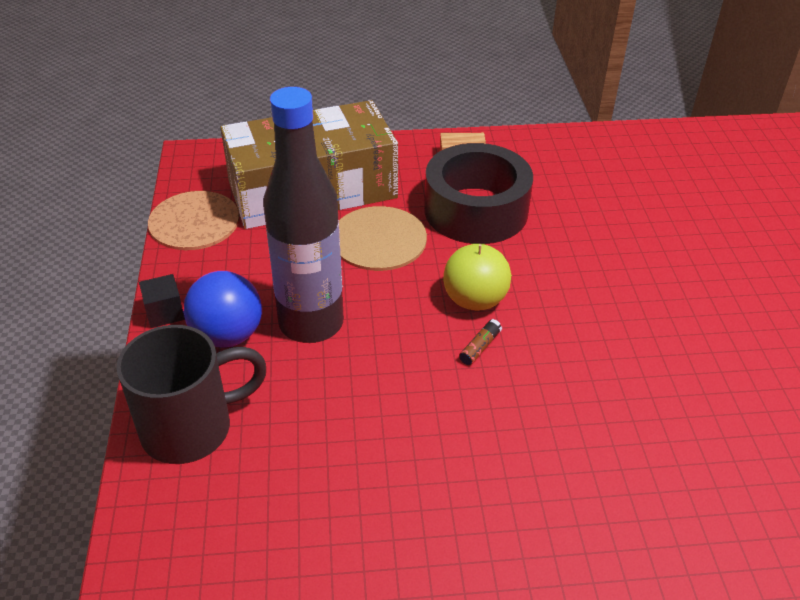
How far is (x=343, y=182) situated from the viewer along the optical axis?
0.883 m

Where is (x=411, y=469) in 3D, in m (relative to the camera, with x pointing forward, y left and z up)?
(0.674, -0.009, -0.133)

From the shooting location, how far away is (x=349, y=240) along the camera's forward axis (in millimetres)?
865

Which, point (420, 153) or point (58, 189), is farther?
point (58, 189)

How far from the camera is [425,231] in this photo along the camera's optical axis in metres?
0.876

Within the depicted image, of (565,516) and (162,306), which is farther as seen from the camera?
(162,306)

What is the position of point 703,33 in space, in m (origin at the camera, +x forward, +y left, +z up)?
(2.472, -0.870, 0.764)

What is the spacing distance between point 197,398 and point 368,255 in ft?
0.887

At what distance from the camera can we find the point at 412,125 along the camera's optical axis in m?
2.117

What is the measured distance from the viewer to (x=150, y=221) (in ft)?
2.900

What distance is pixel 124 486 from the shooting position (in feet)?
2.168

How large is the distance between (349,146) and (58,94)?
1617 mm

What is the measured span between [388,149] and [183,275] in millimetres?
239

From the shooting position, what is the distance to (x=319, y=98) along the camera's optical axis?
220.4cm

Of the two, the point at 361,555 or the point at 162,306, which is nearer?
the point at 361,555

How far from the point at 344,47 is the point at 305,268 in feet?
5.974

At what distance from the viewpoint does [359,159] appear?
870 mm
